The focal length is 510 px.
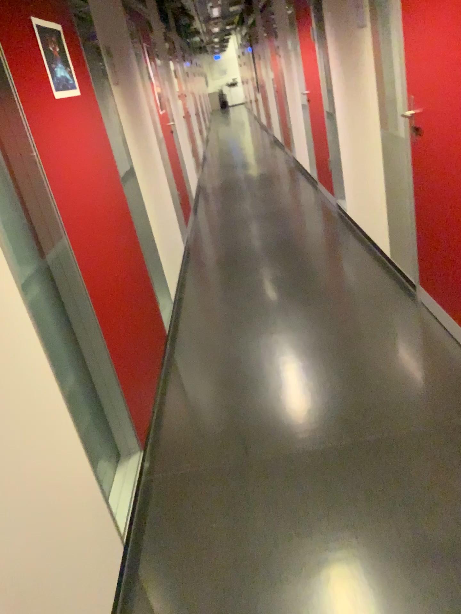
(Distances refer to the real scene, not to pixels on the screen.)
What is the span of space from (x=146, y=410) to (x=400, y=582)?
1.29 metres

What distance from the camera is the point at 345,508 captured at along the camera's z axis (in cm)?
175

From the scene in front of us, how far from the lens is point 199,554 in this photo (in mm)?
1707

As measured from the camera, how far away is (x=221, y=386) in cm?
260

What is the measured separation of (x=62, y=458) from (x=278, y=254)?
306cm

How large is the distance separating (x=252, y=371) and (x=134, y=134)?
1921mm

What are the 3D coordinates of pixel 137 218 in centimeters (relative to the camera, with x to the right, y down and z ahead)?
(-56, -50, 311)

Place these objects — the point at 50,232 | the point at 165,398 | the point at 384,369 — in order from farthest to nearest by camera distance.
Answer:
the point at 165,398
the point at 384,369
the point at 50,232

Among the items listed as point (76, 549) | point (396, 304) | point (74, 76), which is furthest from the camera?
point (396, 304)

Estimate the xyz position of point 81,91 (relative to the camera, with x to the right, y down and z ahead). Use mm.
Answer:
(-671, -951, 2334)

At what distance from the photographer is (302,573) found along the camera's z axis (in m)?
1.56

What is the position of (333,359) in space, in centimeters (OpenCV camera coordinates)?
(53, 30, 261)

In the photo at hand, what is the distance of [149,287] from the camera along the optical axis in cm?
299

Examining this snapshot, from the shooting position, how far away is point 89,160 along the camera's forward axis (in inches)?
88.6

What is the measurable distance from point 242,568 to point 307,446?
583 millimetres

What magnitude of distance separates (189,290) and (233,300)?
46cm

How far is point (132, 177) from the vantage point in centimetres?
314

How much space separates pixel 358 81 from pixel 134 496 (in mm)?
2688

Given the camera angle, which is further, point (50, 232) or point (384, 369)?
point (384, 369)

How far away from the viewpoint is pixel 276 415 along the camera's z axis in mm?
2295

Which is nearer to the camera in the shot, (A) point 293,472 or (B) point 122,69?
(A) point 293,472

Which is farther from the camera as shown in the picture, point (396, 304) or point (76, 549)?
point (396, 304)

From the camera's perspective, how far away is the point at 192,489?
1991mm
